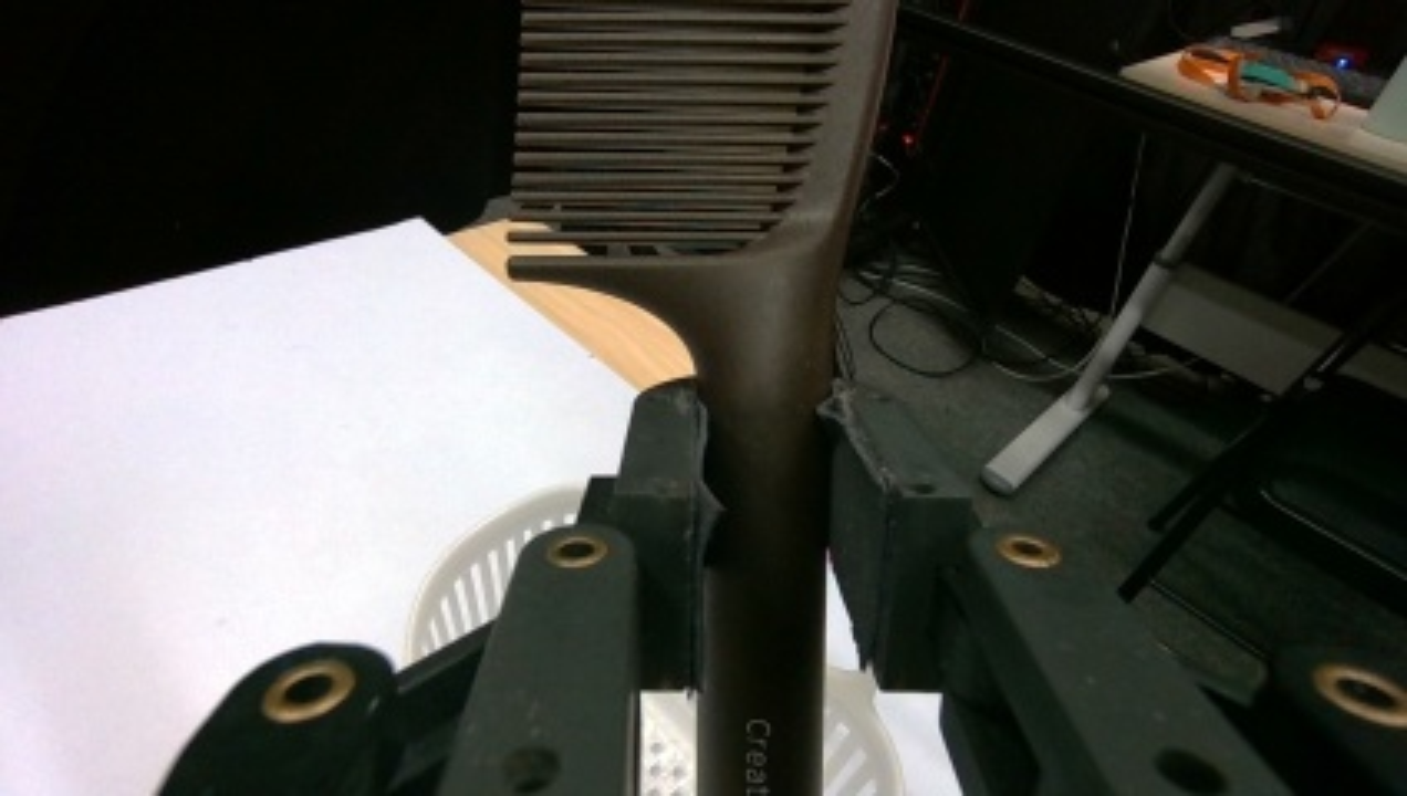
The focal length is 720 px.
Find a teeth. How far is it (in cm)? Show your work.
Position in the image: (671, 111)
Edge pixels: (519, 126), (814, 126)
Apparent size = 814 - 519 = 295 px
Real size ~ 3.3 cm
Depth = focal length * real size / apparent size = 720 * 3.3 / 295 = 8.1 cm
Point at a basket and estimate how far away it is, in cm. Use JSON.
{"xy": [466, 585], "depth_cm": 21.9}
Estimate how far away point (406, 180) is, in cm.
85.3
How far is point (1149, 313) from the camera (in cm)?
140.3
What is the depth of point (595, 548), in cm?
6.8
